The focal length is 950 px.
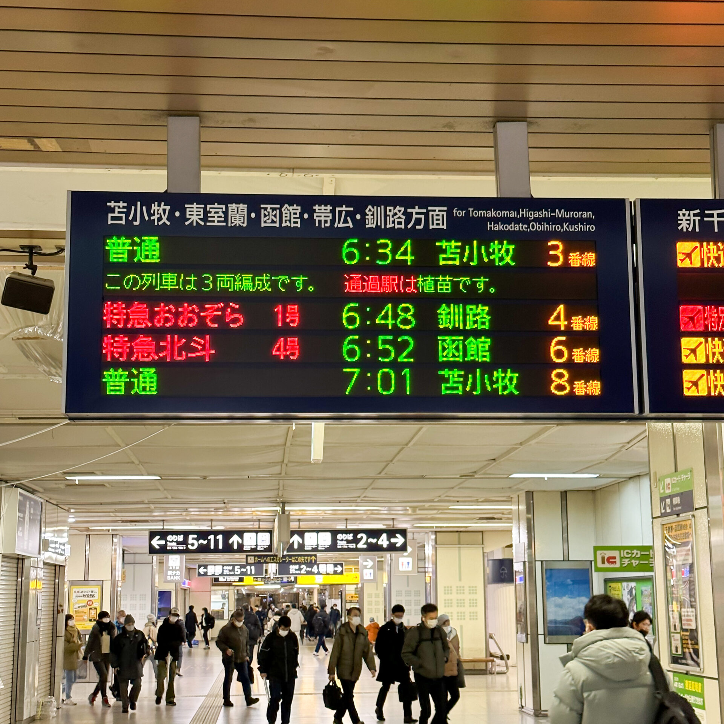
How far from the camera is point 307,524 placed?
24641 millimetres

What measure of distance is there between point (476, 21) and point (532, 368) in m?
1.31

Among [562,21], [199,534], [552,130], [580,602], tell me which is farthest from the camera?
[199,534]

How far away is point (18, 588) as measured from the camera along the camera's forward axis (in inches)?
539

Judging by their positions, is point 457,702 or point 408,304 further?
point 457,702

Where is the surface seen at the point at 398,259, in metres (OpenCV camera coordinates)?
(0.15, -0.41, 3.81)

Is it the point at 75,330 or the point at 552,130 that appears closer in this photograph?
the point at 75,330

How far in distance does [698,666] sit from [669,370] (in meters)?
4.44

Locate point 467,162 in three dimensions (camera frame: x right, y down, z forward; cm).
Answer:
(52, -98, 467)

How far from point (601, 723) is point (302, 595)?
75121 millimetres

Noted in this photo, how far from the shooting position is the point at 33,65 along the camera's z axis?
3646mm

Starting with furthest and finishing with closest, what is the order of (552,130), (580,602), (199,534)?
(199,534)
(580,602)
(552,130)

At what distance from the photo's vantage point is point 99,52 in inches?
140

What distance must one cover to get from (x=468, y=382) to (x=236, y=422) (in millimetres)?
914

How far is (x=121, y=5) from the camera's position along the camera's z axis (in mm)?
3234

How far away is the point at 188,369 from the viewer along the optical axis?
362cm

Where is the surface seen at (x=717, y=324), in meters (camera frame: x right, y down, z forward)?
(1.43, -0.15, 3.82)

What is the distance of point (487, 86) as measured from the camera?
3867mm

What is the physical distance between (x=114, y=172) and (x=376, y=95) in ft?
5.20

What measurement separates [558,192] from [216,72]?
204 centimetres

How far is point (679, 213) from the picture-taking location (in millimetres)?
3910

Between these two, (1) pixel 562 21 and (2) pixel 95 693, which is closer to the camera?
(1) pixel 562 21

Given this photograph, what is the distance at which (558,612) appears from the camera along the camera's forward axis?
47.8 feet
